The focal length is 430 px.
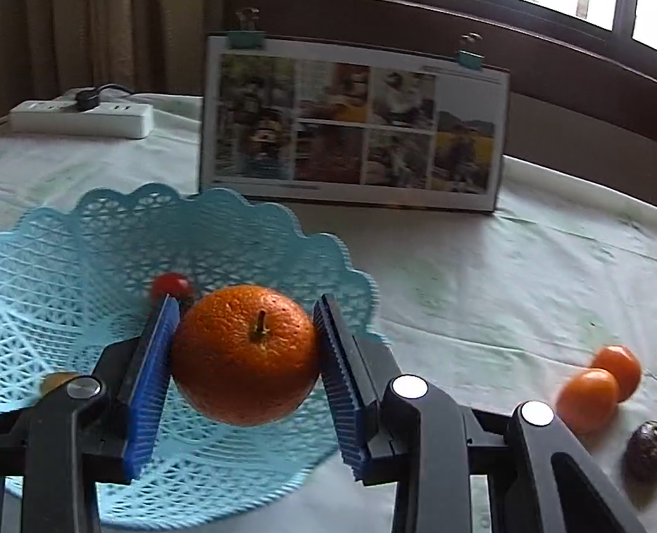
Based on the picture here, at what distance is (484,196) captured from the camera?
0.412 m

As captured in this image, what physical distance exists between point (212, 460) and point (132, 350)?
111 millimetres

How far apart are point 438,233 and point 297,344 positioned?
11.59 inches

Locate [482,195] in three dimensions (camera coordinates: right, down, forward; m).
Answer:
(0.156, -0.065, 0.411)

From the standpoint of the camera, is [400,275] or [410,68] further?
[410,68]

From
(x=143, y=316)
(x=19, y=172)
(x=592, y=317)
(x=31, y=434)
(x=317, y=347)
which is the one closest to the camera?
(x=31, y=434)

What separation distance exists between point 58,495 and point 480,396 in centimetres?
23.5

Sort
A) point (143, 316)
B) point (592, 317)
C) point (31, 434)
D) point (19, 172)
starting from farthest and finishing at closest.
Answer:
point (19, 172) > point (592, 317) > point (143, 316) > point (31, 434)

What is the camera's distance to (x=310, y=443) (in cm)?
16.0

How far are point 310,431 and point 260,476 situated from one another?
0.028 m

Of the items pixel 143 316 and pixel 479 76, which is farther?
pixel 479 76

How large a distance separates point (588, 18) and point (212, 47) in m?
0.839

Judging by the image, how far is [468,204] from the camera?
1.351 ft

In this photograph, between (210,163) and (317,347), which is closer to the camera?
(317,347)

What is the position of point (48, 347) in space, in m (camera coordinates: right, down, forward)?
(-0.149, 0.051, 0.198)

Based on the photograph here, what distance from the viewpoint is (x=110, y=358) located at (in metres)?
0.085

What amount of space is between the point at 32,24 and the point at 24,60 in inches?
3.55

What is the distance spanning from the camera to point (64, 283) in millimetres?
224

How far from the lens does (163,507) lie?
12.8 cm

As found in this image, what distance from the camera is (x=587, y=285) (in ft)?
1.131

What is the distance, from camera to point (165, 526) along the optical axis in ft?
0.347

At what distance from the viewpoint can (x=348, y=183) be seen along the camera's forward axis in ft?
1.256

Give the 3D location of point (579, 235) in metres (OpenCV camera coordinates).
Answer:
(0.272, -0.022, 0.409)
